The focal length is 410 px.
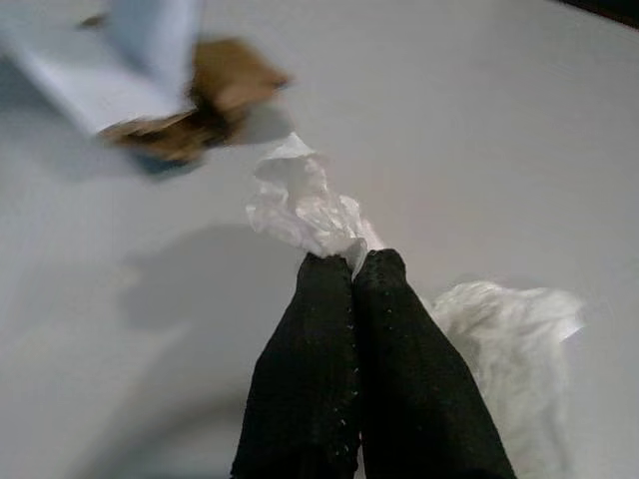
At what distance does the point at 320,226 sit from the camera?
0.10m

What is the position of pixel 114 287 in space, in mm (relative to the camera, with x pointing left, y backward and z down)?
(64, -126, 17)

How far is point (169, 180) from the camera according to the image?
15.5cm

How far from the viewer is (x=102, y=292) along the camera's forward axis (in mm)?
124

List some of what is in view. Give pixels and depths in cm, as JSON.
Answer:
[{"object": "crumpled white tissue", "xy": [299, 205], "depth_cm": 10.2}]

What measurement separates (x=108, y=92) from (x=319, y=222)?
101 millimetres

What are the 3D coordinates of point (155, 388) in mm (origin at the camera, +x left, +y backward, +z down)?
(45, -112, 43)

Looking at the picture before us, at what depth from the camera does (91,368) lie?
0.369 feet

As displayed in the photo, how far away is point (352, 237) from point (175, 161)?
0.10 m

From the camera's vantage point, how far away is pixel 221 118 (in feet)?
0.57

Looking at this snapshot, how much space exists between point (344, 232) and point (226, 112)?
9.4cm

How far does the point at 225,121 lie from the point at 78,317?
0.10m

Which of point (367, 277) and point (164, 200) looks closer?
point (367, 277)

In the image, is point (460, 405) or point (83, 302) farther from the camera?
point (83, 302)

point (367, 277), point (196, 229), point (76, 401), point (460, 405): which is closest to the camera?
point (460, 405)

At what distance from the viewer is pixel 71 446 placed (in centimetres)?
10.1

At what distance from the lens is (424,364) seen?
0.06 meters

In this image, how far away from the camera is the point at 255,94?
0.18 m
